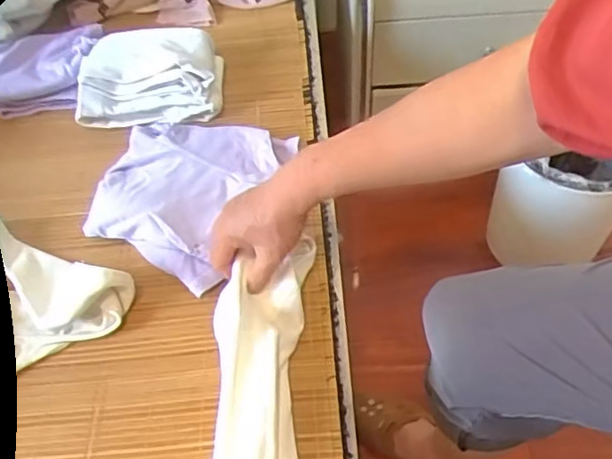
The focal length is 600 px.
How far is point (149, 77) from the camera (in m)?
0.77
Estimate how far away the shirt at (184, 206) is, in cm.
69.4
